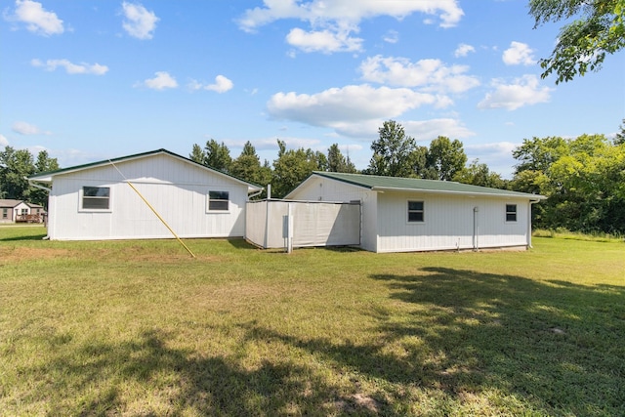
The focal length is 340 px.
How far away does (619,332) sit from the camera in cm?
445

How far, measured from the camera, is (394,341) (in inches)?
155

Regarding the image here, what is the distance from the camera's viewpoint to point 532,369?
10.9ft

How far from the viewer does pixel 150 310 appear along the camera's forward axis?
16.1 feet

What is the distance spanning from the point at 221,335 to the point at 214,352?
466 millimetres

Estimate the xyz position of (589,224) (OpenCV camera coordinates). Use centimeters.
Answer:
(2219, 125, 2744)

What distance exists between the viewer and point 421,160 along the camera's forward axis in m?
42.6

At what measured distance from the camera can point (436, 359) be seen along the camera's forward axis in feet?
11.4

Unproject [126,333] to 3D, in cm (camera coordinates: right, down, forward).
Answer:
(-217, 146, 400)

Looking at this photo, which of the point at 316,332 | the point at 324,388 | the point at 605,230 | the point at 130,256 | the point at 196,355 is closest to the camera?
the point at 324,388

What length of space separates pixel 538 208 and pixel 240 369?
35.5 metres

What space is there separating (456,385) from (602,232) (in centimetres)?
3051

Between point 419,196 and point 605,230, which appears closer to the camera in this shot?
point 419,196

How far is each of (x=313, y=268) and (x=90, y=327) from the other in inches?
221

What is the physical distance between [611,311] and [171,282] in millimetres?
7693

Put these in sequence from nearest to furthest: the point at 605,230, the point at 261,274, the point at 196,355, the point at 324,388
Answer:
the point at 324,388 → the point at 196,355 → the point at 261,274 → the point at 605,230

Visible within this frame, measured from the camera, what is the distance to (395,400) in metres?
2.74

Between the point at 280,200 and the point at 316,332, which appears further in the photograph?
the point at 280,200

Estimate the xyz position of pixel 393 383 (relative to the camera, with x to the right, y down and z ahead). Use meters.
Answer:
(0.71, 1.53, 3.00)

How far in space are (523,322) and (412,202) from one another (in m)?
9.59

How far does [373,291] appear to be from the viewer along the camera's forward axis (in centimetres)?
646

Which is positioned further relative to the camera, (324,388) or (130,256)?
(130,256)

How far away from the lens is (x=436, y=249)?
47.9ft
